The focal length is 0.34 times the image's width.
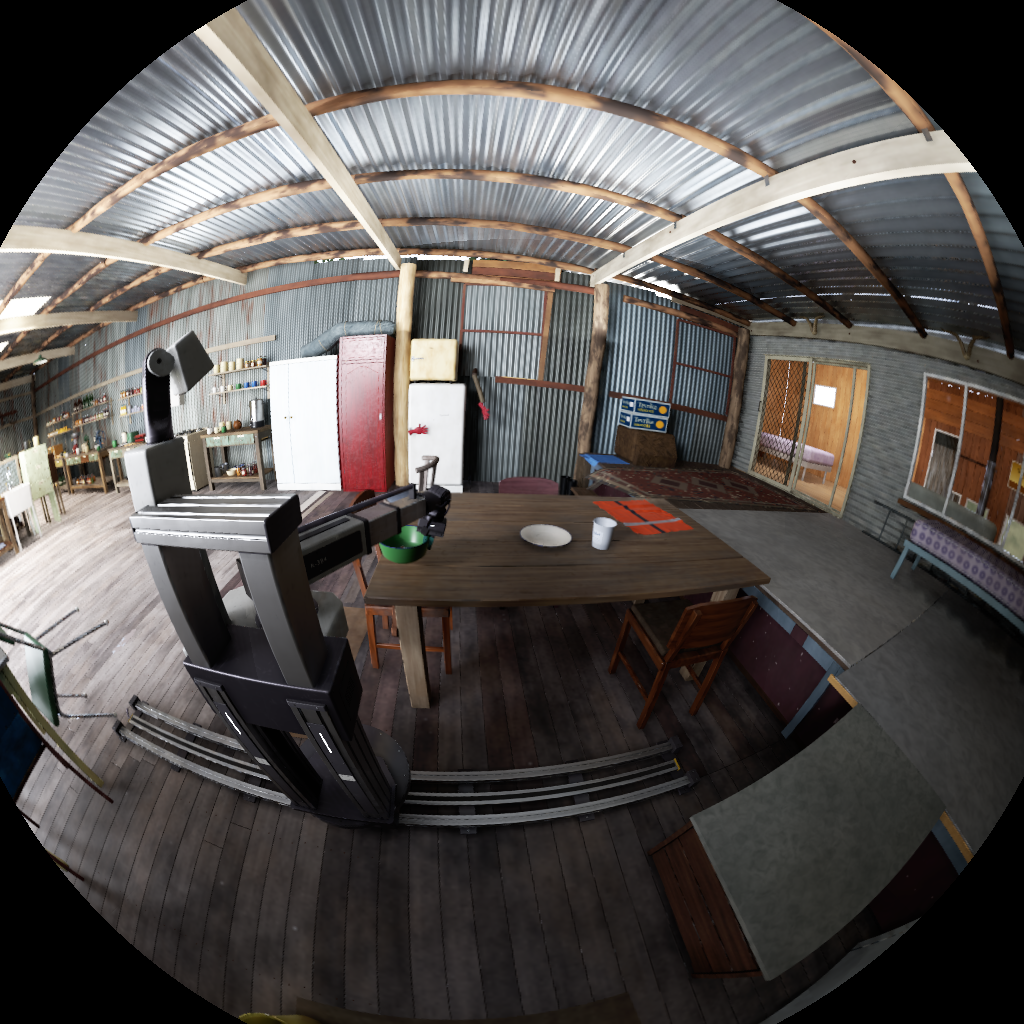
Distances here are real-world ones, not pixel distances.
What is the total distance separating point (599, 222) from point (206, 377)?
582.9 cm

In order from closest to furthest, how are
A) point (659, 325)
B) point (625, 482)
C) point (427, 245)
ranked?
point (625, 482) < point (427, 245) < point (659, 325)

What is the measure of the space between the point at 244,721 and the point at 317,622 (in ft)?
1.138

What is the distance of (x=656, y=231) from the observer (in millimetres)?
2224

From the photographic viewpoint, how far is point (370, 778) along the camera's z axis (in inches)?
25.63

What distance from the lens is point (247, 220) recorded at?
184.6cm

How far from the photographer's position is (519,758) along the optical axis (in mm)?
1213

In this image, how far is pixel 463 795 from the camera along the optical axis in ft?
3.300

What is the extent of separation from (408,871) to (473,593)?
1071mm

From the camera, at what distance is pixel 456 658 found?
177.0 centimetres

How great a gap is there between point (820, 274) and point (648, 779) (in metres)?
3.986

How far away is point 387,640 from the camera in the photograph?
1.835 meters

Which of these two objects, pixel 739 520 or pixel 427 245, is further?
pixel 427 245

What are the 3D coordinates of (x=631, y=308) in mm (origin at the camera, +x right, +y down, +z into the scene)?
(1627, -2771, 3979)

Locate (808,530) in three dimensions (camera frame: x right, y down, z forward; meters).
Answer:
(2.622, 0.164, 2.284)

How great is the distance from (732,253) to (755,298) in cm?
109.2

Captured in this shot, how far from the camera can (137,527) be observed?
0.323 m

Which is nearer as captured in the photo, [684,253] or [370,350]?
[684,253]

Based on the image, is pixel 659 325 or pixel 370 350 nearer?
pixel 370 350

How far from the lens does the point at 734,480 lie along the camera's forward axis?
12.454ft

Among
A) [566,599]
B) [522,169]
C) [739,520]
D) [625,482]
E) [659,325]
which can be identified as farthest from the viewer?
[659,325]

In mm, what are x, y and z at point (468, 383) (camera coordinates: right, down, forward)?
(-584, -1724, 4422)

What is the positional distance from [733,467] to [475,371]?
417.2cm
